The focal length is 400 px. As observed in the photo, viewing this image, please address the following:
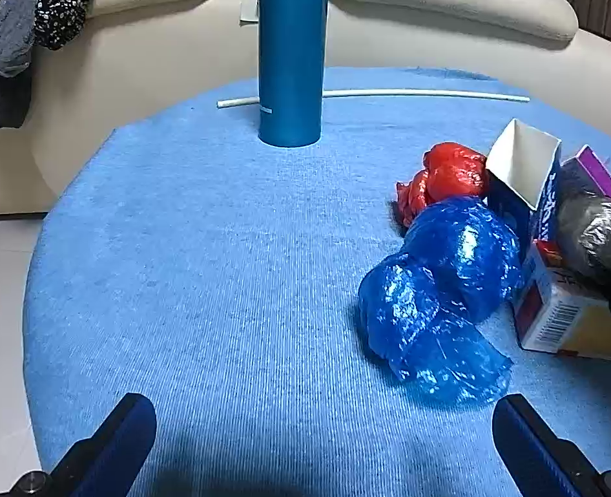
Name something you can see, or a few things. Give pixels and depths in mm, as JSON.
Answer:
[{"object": "blue flask", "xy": [292, 34], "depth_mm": 329}, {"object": "blue tablecloth", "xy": [207, 293], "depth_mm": 232}, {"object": "crumpled blue bag", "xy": [442, 302], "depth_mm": 177}, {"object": "barcode", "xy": [568, 322], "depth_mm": 179}, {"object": "red bag", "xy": [445, 179], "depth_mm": 235}, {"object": "purple box", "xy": [594, 173], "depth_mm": 185}]

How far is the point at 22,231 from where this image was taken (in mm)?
1245

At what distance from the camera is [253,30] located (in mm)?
708

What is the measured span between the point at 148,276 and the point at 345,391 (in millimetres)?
143

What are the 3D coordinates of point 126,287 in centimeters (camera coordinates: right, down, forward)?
(-11.4, 2.3, 23.3)

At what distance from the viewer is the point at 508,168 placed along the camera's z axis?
0.679 feet

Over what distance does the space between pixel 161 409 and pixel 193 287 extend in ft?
0.28

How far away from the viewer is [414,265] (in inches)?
7.29

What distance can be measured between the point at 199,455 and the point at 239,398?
0.114 ft

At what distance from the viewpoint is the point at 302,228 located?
0.937ft

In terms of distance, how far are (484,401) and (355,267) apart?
0.396 ft

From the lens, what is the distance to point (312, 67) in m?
0.36

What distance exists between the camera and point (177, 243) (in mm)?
268

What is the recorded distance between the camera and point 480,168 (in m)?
0.23

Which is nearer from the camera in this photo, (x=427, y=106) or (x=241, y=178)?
(x=241, y=178)

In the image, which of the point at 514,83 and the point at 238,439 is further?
the point at 514,83

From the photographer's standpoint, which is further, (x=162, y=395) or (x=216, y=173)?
(x=216, y=173)

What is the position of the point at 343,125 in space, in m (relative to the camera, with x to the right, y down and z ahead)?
(0.043, -0.143, 0.446)
